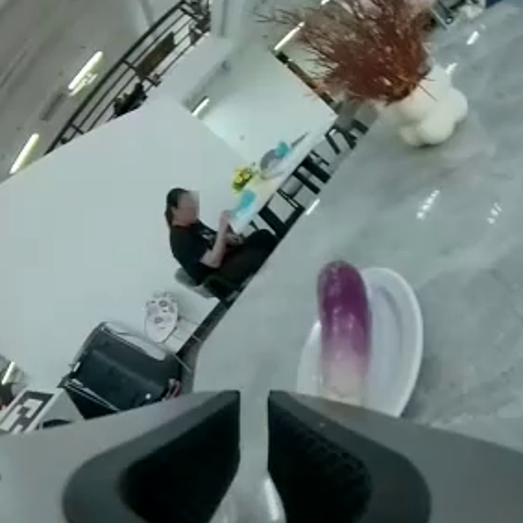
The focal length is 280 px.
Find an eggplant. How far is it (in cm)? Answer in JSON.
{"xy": [340, 322], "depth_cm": 22.2}
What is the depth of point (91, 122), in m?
4.226
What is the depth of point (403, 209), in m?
0.316
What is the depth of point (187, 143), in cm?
292.7
